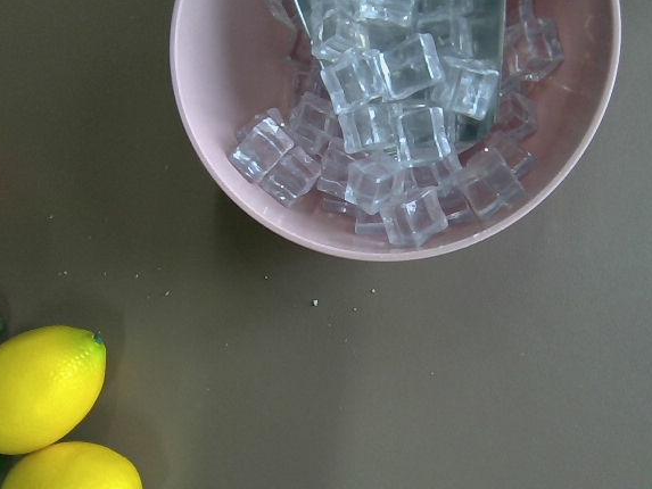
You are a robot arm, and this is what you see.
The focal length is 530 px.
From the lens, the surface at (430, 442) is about 12.6 inches away.
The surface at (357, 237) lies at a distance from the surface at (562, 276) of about 5.2 inches.
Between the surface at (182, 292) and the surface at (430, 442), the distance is 7.2 inches.
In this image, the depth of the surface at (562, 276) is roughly 12.3 inches.
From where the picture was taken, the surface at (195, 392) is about 13.5 inches away.
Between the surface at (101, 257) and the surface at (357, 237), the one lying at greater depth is the surface at (101, 257).
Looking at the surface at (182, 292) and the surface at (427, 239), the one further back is the surface at (182, 292).
